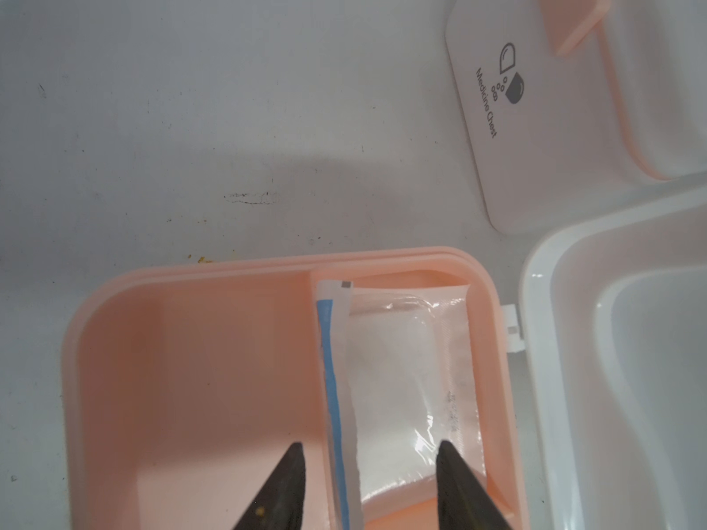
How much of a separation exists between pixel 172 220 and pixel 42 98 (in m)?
0.12

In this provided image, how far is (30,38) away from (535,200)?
398mm

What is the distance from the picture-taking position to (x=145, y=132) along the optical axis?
0.773 feet

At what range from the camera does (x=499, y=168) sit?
10.27 inches

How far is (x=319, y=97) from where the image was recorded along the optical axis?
0.28 meters

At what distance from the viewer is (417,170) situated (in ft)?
0.93

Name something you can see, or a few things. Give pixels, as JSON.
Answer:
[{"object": "blue-striped packet", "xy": [336, 389]}]

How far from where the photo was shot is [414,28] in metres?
0.31

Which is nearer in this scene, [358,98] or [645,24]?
[645,24]

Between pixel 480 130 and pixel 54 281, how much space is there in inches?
13.95

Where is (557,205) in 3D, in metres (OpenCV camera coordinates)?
(0.147, -0.040, 0.217)

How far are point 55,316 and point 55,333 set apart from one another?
0.01 meters

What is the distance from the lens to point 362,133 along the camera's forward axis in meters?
0.28

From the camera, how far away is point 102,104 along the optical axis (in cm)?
23.3

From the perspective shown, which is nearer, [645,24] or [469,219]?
[645,24]

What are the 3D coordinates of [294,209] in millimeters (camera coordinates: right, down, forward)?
(-48, -42, 250)

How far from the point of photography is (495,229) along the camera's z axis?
0.29 m

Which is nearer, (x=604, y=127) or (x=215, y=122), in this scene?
(x=604, y=127)
